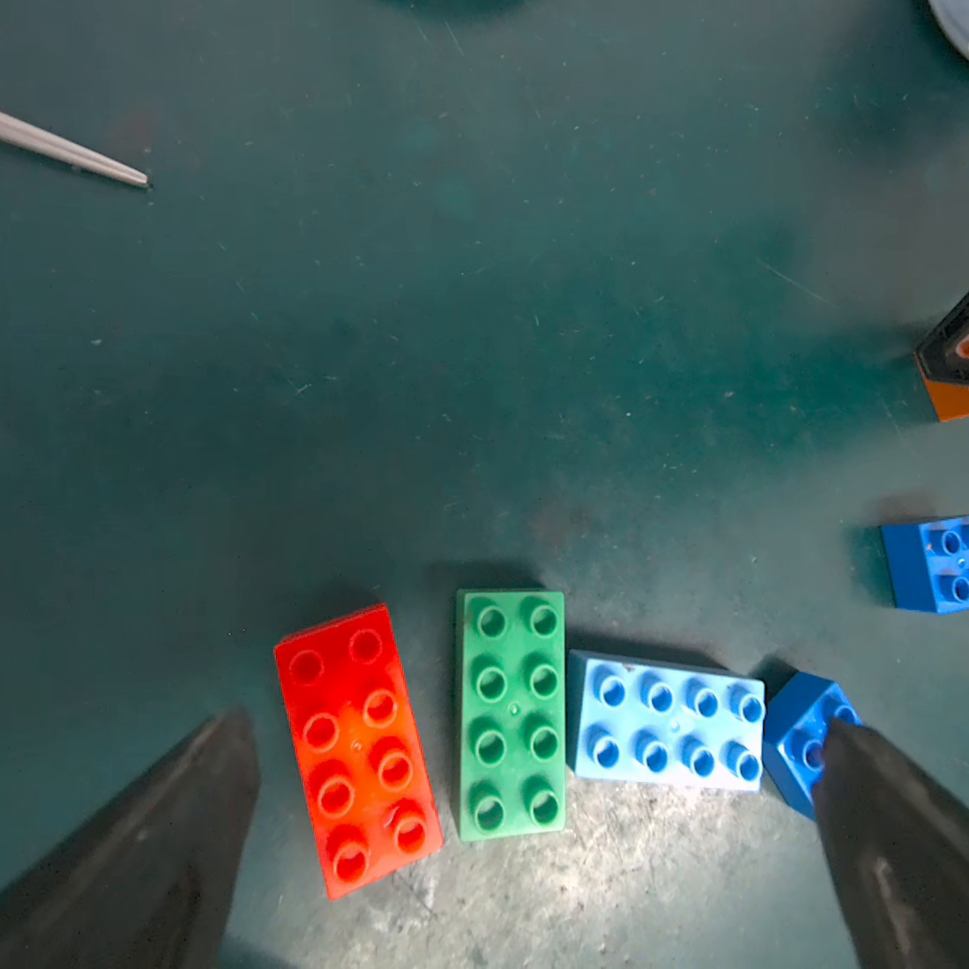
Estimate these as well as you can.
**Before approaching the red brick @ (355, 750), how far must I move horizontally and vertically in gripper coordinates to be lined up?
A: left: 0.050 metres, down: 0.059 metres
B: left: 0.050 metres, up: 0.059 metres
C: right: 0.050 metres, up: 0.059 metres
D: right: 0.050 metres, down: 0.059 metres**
A

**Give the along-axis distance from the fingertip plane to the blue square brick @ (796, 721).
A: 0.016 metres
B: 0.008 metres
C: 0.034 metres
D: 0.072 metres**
D

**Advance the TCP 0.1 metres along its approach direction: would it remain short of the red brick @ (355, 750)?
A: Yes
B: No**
B

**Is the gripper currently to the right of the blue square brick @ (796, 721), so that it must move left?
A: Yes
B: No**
B

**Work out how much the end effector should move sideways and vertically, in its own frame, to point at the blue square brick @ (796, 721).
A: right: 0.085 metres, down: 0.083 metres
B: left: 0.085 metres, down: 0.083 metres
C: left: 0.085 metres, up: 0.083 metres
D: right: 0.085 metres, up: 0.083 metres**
A

